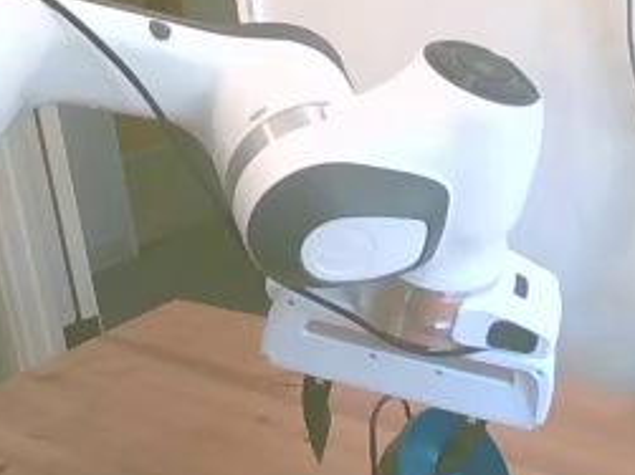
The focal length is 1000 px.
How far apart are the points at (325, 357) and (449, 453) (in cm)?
12.0
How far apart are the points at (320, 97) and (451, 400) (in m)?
0.241
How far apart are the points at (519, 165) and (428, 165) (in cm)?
5.5
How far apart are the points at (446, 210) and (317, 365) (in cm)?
18.6
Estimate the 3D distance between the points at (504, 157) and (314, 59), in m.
0.131
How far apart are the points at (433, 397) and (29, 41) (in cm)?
36.0
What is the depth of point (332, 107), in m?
0.539
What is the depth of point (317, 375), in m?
0.694
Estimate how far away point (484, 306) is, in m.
0.602
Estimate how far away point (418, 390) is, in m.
0.672
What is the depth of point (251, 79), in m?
0.576
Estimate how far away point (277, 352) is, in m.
0.681
